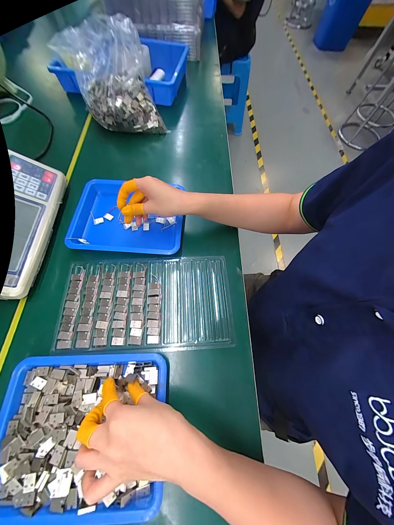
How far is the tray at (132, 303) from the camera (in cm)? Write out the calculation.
Edges: (59, 311), (230, 302)
True span ≈ 29.8 cm
Apparent span = √((230 - 59)² + (311 - 302)²) = 171 px
Focal length ≈ 190 px
Depth = focal length · true span / apparent span = 190 · 29.8 / 171 = 33.1 cm
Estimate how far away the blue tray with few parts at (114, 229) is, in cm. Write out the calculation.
Edges: (74, 212), (183, 219)
True span ≈ 22.7 cm
Apparent span = √((183 - 74)² + (219 - 212)²) = 109 px
Depth = focal length · true span / apparent span = 190 · 22.7 / 109 = 39.6 cm
